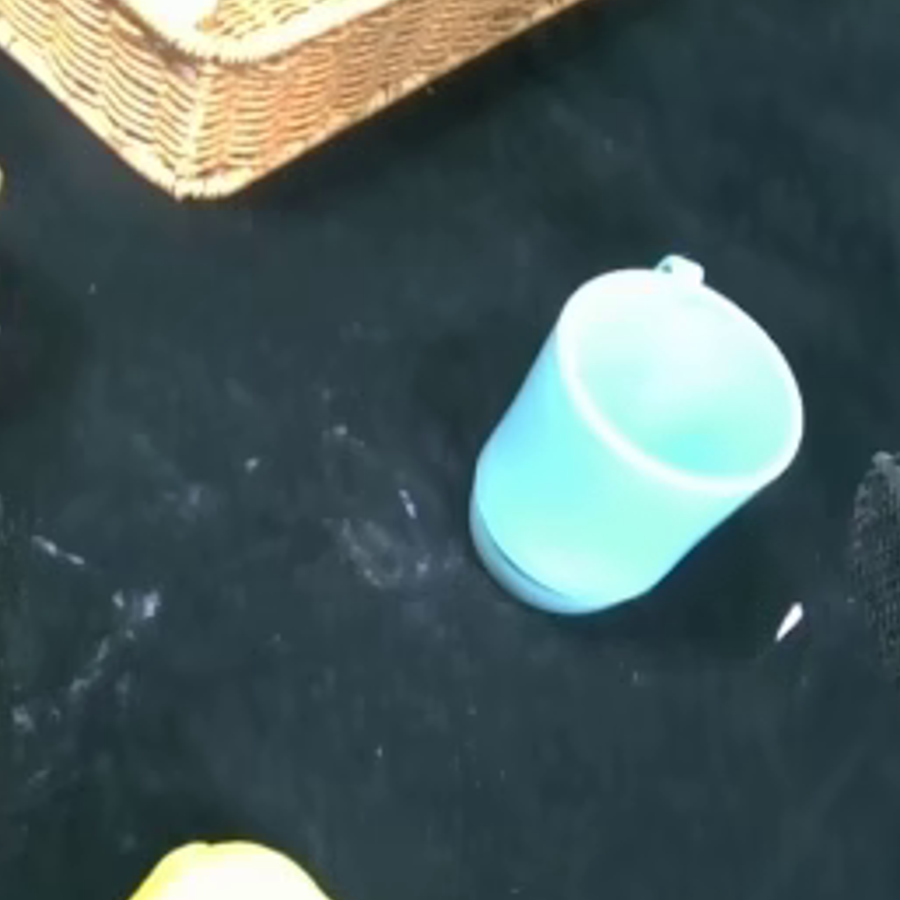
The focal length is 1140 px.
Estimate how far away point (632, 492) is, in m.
0.325
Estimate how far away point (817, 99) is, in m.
0.603
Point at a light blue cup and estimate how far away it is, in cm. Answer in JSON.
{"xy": [593, 432], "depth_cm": 31.7}
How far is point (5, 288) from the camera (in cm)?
39.7
